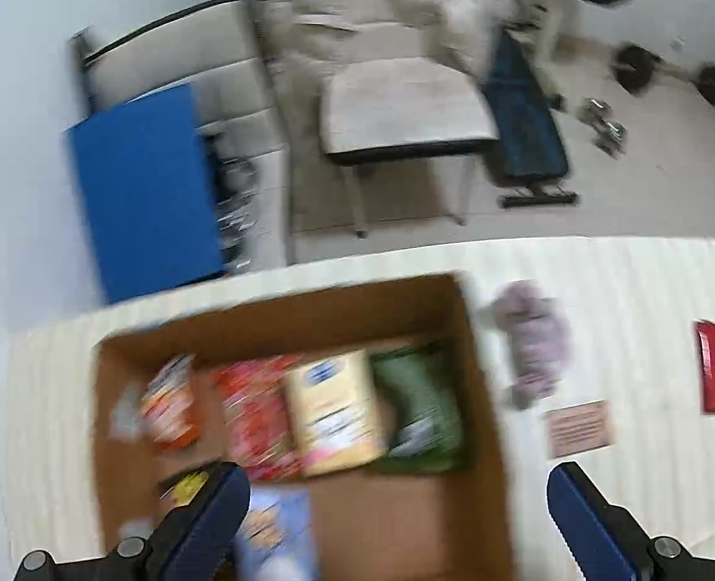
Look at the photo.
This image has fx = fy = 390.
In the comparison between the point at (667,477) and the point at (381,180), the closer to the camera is the point at (667,477).
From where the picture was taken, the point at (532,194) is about 1.22 m away.
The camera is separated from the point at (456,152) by 0.88 m.
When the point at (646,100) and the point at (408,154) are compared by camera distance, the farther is the point at (646,100).
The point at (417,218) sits 1.23 m from the camera.
